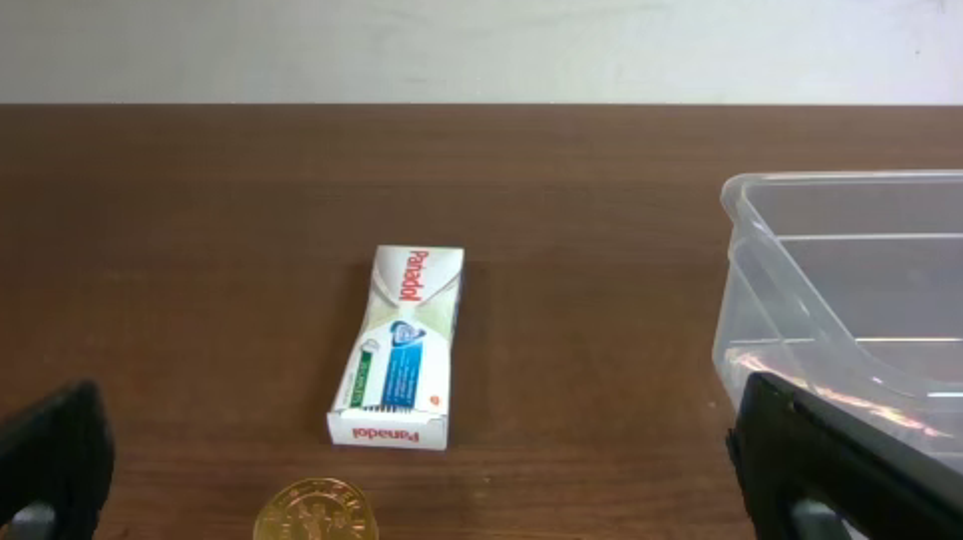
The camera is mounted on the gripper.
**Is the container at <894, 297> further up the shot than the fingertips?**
yes

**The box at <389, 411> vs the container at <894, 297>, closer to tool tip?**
box

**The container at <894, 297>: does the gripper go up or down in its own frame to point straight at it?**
down

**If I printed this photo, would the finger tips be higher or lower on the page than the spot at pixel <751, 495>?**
higher

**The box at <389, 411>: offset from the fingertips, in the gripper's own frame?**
left: 0.6 inches, then down: 5.3 inches, then forward: 5.2 inches

